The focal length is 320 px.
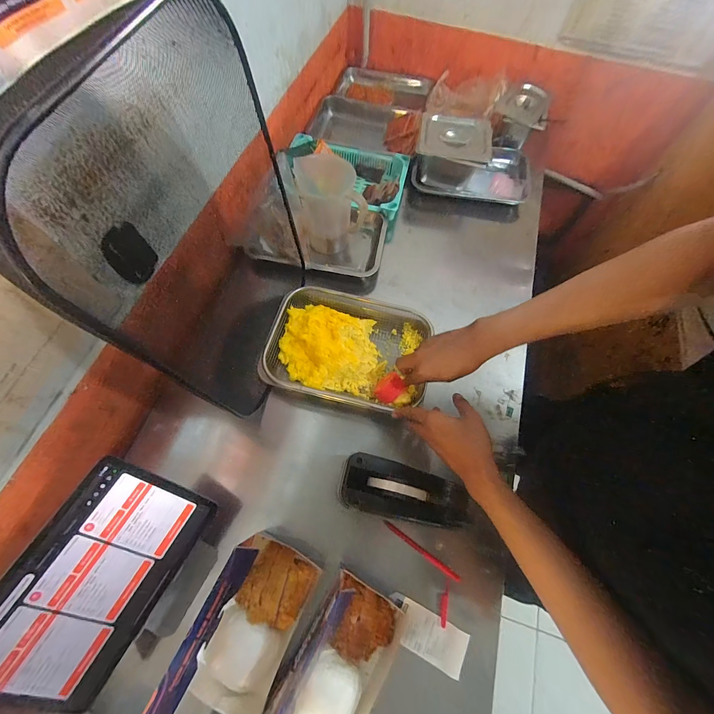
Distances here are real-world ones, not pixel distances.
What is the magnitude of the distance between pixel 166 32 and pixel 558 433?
739mm

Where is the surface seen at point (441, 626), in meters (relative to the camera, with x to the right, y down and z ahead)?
(0.123, 0.393, 0.462)

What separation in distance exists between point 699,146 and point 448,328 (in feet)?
3.566

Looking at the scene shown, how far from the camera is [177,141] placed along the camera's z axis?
45.7 centimetres

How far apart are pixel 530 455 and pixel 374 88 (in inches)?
42.66

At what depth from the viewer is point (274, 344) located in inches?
22.97

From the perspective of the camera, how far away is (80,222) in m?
0.368

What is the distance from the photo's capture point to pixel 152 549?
0.415m

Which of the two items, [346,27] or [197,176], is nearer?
[197,176]

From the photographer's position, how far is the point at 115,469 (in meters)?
0.400

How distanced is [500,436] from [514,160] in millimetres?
756

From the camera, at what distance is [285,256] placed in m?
0.662

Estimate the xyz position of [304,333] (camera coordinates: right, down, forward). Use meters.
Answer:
(-0.095, -0.043, 0.581)

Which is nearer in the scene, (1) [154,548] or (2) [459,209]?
(1) [154,548]

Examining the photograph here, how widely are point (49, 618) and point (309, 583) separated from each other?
0.297 meters

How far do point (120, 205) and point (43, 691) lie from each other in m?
0.568

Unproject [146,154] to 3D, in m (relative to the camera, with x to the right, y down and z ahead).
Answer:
(-0.278, -0.267, 0.418)

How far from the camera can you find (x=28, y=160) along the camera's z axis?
0.997ft

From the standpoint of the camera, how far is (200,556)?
1.529ft

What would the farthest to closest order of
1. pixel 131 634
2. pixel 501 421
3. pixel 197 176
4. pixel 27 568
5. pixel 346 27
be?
1. pixel 346 27
2. pixel 501 421
3. pixel 197 176
4. pixel 131 634
5. pixel 27 568

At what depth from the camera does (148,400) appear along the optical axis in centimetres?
55.0

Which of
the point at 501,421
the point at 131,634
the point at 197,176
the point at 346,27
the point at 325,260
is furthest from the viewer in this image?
the point at 346,27

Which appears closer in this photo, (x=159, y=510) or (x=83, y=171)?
(x=83, y=171)
